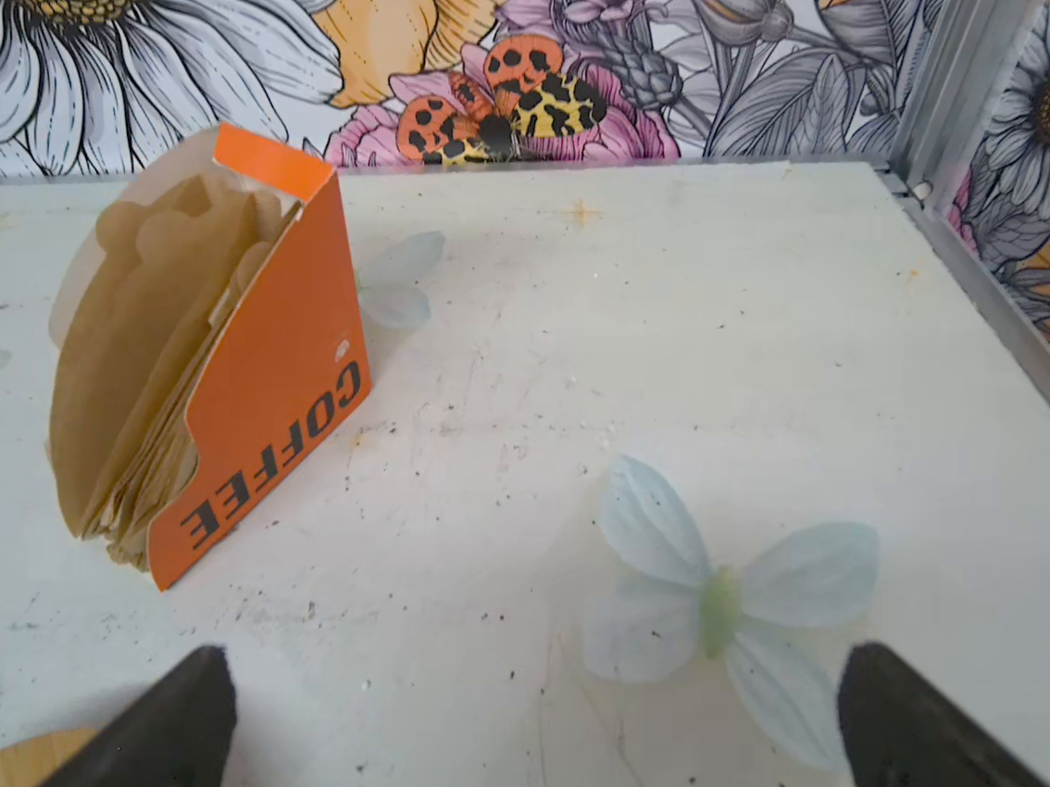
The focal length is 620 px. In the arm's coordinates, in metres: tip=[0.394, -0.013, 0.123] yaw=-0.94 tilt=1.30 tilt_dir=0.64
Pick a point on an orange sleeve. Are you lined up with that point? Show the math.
Orange sleeve: pixel (271, 400)
Where the gripper would land if it went straight down: below the picture
Error right in the picture: about -0.096 m
Error up in the picture: about 0.115 m
Picture right, in the arm's axes = (cos(yaw), sin(yaw)) = (cos(-0.94), sin(-0.94)) = (0.590, -0.808)
Picture up, in the arm's axes = (-sin(yaw), cos(yaw)) = (0.808, 0.590)
Move = error right * picture right + error up * picture up = -0.096 * (0.590, -0.808) + 0.115 * (0.808, 0.590) = (0.036, 0.145) m
Goal = tip + move = (0.394, -0.013) + (0.036, 0.145) = (0.430, 0.132) m
Length of the move = sqrt(0.036^2 + 0.145^2) = 0.149 m
Lined up (within 0.02 m)? 0.149 >= 0.02, so no
